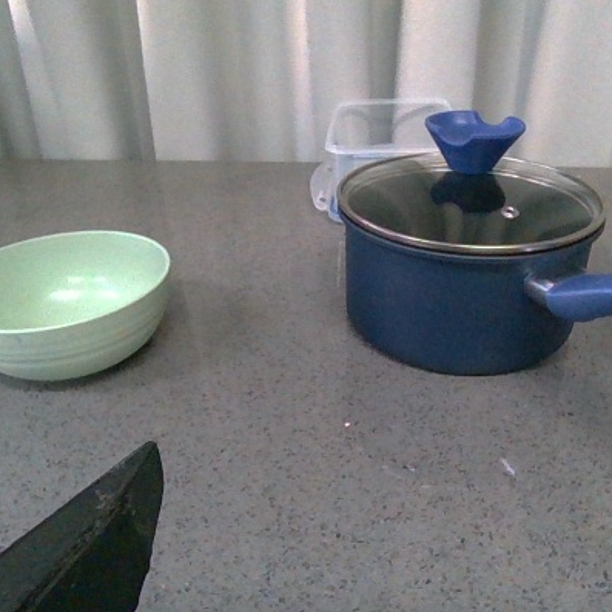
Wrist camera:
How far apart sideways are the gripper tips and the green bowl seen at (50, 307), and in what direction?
About 22.3 cm to the left.

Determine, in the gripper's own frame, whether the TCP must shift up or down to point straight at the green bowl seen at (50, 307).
It's down.

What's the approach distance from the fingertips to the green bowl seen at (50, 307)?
Looks like 30.1 cm.

